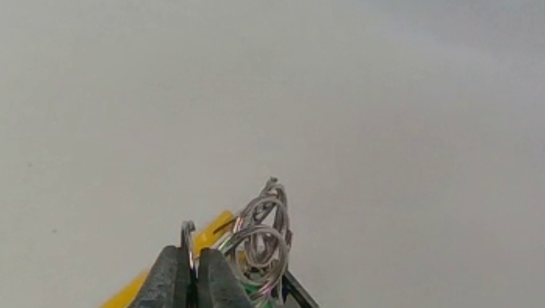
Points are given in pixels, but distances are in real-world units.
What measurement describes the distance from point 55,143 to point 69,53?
0.189ft

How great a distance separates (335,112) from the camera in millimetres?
431

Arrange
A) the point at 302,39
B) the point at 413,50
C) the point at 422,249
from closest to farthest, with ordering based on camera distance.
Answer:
the point at 422,249 < the point at 302,39 < the point at 413,50

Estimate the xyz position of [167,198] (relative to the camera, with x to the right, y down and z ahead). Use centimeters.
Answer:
(-5.7, 2.4, 35.6)

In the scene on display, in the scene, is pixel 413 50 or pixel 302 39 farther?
pixel 413 50

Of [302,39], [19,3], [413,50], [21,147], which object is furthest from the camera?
[413,50]

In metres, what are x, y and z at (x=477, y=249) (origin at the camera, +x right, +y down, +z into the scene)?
(0.127, 0.060, 0.432)

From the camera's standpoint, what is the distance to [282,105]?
41.7 centimetres

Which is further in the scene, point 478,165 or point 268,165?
point 478,165

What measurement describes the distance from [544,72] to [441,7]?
3.75 inches

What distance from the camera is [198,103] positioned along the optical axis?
0.391 meters

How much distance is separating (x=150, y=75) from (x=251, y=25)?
83 millimetres

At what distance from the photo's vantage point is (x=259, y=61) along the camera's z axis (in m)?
0.423

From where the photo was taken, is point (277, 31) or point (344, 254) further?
point (277, 31)

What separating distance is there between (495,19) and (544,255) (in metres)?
0.190

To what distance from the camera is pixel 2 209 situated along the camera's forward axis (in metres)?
0.316

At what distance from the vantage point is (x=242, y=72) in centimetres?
41.4

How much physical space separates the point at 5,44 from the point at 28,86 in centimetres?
2.8

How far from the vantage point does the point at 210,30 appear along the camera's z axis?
16.45 inches

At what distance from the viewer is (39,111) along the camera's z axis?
346 mm

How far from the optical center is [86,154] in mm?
347

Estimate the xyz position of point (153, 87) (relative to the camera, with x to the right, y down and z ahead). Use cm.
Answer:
(-6.9, -3.8, 38.2)

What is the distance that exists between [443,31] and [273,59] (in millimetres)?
149
